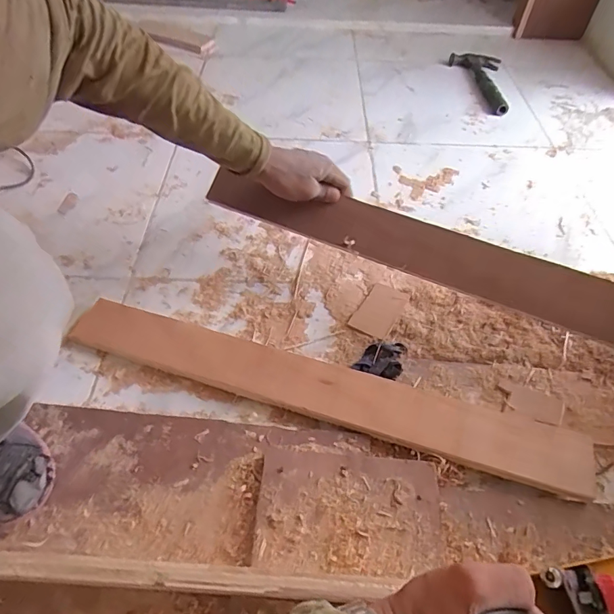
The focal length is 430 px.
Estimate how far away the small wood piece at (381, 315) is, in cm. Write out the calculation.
Endpoints: (393, 288), (364, 334)
Physical span ~ 8.2 cm
Span in pixels = sqrt((393 - 364)**2 + (334 - 288)**2) = 54 px
Distance = focal length * physical span / span in pixels = 430 * 8.2 / 54 = 65.3 cm
